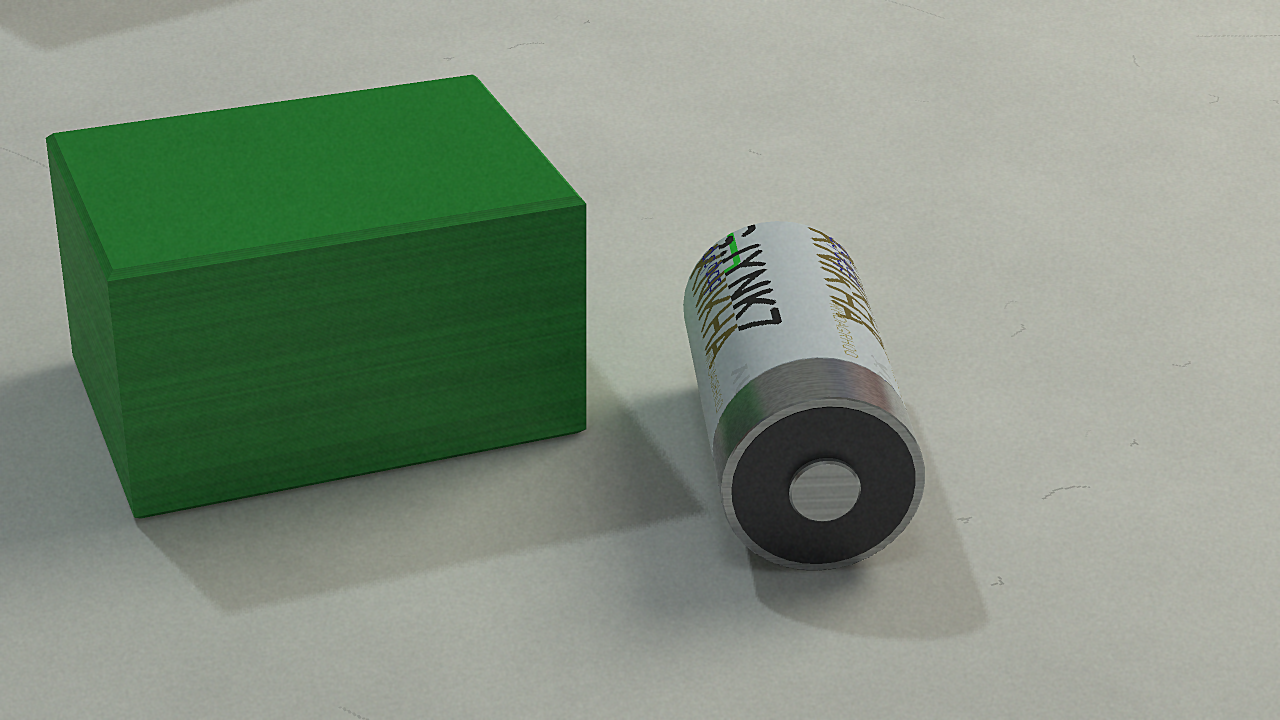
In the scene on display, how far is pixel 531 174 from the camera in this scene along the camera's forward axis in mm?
318

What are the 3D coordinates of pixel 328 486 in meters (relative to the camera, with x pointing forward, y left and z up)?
(0.318, 0.042, -0.017)

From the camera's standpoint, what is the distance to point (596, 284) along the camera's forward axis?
37.0 centimetres

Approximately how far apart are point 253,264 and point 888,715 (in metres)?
0.098

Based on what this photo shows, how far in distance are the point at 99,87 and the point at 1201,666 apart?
0.244 m

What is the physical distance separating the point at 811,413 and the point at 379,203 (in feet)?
0.214

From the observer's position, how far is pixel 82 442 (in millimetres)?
327

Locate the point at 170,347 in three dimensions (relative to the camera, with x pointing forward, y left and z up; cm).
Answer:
(29.9, 6.0, 0.2)

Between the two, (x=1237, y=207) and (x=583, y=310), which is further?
(x=1237, y=207)

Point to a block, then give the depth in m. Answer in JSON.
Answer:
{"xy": [319, 289], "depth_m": 0.303}

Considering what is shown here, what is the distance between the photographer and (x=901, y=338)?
356 mm

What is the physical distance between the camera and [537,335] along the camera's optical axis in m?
0.319

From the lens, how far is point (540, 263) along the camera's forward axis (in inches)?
12.35

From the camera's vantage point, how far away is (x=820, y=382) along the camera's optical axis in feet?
0.957

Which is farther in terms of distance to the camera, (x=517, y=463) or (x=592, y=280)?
(x=592, y=280)

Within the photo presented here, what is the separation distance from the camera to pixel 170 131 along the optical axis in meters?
0.329

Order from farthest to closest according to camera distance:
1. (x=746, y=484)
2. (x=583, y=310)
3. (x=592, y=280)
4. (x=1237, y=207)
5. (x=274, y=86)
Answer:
(x=274, y=86), (x=1237, y=207), (x=592, y=280), (x=583, y=310), (x=746, y=484)

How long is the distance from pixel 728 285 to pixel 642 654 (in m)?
0.059
